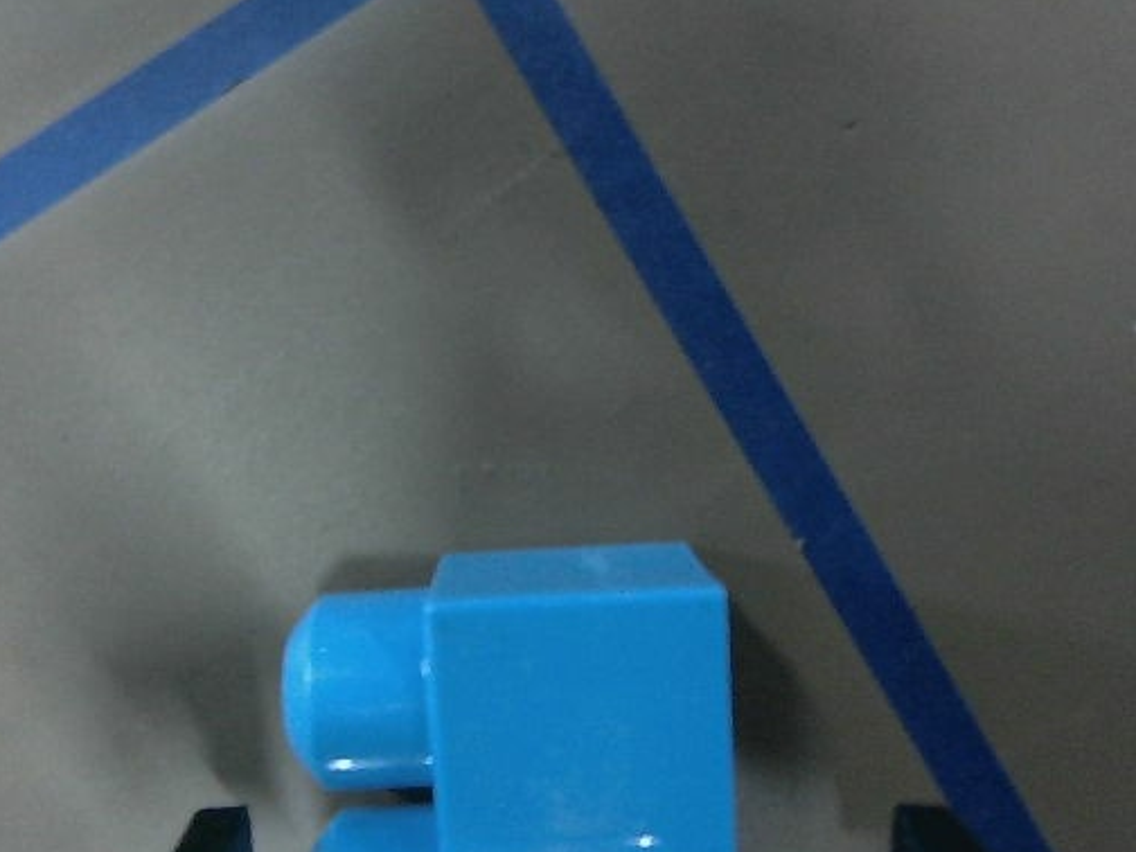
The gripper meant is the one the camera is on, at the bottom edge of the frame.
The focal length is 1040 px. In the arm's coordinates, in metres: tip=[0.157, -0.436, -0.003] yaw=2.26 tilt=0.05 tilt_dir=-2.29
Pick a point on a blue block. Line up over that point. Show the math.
Blue block: at (544, 688)
Spot straight below the gripper: (578, 825)
Offset right in the picture ≈ -0.006 m
Offset up in the picture ≈ 0.031 m
Picture right, in the arm's axes = (cos(yaw), sin(yaw)) = (cos(2.26), sin(2.26)) = (-0.636, 0.772)
Picture up, in the arm's axes = (-sin(yaw), cos(yaw)) = (-0.772, -0.636)
Move = offset right × picture right + offset up × picture up = -0.006 × (-0.636, 0.772) + 0.031 × (-0.772, -0.636) = (-0.020, -0.024) m
Target = tip + move = (0.157, -0.436) + (-0.020, -0.024) = (0.137, -0.460) m
Distance to move = √((-0.020)² + (-0.024)²) = 0.031 m
Lined up before moving (within 0.02 m)? 0.031 ≥ 0.02, so no
